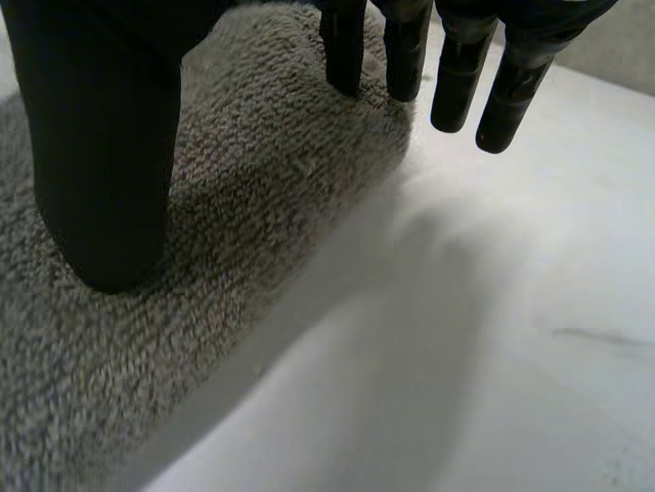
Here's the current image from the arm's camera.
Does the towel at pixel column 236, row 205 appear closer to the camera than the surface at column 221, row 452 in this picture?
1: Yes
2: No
2
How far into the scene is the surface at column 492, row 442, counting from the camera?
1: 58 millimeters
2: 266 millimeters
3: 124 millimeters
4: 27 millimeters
3
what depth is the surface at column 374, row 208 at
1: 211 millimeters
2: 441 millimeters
1
